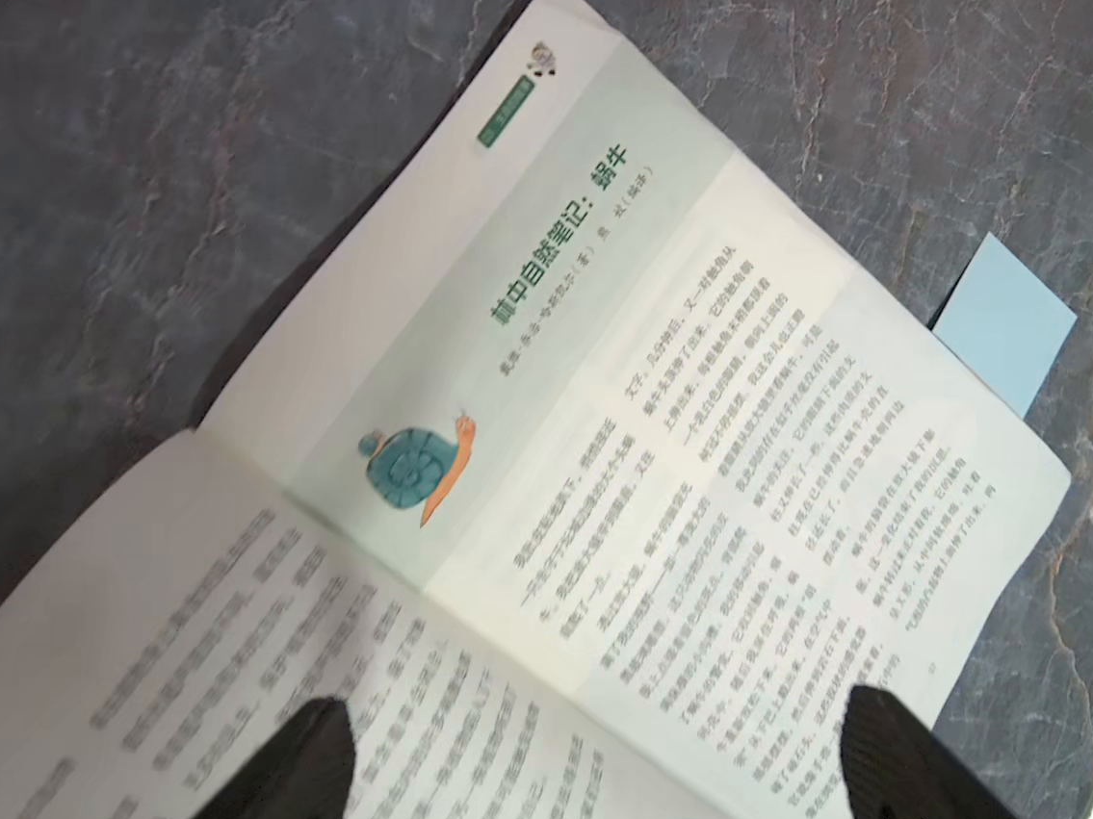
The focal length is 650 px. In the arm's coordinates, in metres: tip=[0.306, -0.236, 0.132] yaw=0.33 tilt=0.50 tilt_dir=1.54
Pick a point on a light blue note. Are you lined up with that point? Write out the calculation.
Light blue note: at (1001, 325)
Spot straight below the gripper: (529, 521)
Error right in the image ≈ 0.182 m
Error up in the image ≈ 0.060 m
Image right, in the arm's axes = (cos(yaw), sin(yaw)) = (cos(0.33), sin(0.33)) = (0.946, 0.324)
Image up, in the arm's axes = (-sin(yaw), cos(yaw)) = (-0.324, 0.946)
Move = error right * image right + error up * image up = 0.182 * (0.946, 0.324) + 0.060 * (-0.324, 0.946) = (0.153, 0.116) m
Target = tip + move = (0.306, -0.236) + (0.153, 0.116) = (0.459, -0.120) m
Length of the move = sqrt(0.153^2 + 0.116^2) = 0.192 m
Lined up (within 0.02 m)? 0.192 >= 0.02, so no
